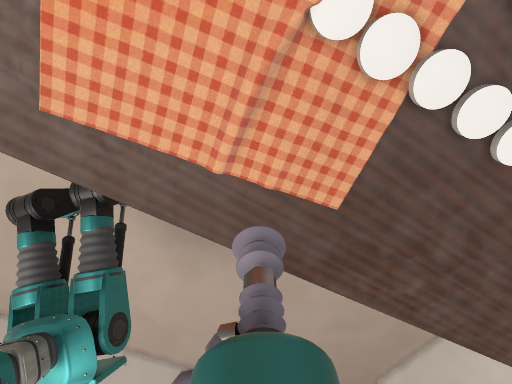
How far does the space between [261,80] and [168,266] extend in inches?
53.26

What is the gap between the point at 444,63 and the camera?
1.013ft

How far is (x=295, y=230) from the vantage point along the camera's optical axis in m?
0.438

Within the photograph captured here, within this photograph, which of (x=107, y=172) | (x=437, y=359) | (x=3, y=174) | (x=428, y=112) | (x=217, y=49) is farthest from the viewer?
(x=437, y=359)

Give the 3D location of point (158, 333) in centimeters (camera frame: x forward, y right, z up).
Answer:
(172.4, -63.9, -92.7)

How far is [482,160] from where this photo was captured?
0.383 metres

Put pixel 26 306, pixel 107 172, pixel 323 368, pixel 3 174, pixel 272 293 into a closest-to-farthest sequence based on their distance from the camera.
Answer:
pixel 323 368
pixel 272 293
pixel 107 172
pixel 26 306
pixel 3 174

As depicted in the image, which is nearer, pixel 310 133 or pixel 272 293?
pixel 272 293

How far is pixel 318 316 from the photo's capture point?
1664 millimetres

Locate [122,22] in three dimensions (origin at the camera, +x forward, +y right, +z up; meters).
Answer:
(0.298, -0.151, 0.192)

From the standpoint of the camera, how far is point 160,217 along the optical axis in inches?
16.64

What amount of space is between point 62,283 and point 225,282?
2.942ft

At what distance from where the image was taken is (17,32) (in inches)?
11.89

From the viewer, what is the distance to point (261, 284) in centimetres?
9.3

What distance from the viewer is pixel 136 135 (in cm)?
35.8

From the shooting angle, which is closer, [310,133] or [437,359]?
[310,133]

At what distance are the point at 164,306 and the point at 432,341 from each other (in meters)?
1.802

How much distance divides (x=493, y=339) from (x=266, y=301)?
778 mm

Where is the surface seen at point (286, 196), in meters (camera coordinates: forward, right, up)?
(0.407, 0.047, -0.007)

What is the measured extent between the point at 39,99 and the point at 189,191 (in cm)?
22.1

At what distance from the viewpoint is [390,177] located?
39.4cm

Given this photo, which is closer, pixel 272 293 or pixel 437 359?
pixel 272 293

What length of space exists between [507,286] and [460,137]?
0.354m
